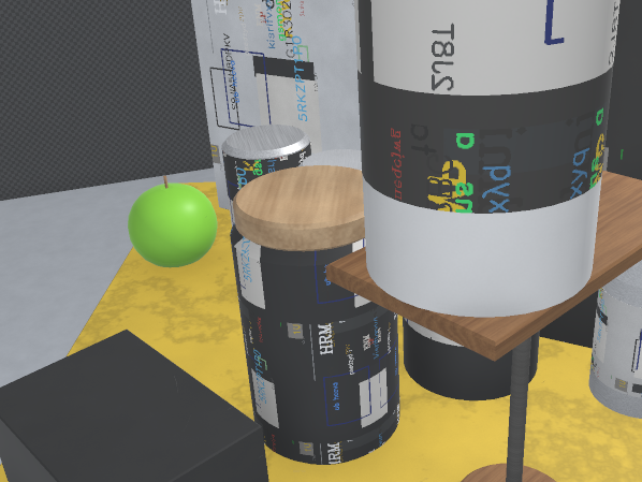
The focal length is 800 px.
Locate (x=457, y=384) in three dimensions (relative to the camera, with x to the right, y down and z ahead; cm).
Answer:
(8.4, 8.9, 49.0)

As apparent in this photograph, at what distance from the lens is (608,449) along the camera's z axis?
1.465 feet

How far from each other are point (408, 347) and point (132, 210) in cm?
27.1

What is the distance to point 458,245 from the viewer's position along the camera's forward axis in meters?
0.268

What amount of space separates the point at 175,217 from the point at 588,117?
1.420 feet

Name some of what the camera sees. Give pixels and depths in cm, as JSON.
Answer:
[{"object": "box", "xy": [131, 458], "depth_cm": 37.5}, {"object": "jar", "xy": [310, 320], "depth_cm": 40.0}]

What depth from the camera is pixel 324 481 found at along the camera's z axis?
1.439 ft

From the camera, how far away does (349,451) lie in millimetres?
440

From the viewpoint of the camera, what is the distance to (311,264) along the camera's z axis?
0.387m

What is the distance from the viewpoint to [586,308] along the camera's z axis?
522mm

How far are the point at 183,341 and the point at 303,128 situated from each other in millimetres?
217

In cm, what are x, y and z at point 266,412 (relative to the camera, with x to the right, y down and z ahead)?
(-3.0, 9.6, 44.4)

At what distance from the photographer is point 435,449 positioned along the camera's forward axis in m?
0.456

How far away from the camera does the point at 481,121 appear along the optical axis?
0.811 feet

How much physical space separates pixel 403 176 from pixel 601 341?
0.841ft

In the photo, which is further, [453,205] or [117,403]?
[117,403]
